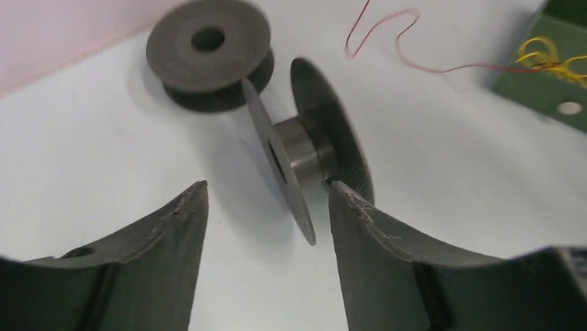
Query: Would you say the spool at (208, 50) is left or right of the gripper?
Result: Horizontally, the spool at (208, 50) is offset from the gripper to the left.
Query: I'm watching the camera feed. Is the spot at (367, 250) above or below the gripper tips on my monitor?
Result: The spot at (367, 250) appears below the gripper tips in the picture.
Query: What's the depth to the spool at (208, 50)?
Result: Measured from the camera, the spool at (208, 50) is 548 millimetres away.
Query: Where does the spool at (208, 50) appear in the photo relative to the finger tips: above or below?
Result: The spool at (208, 50) appears above the finger tips in the photo.
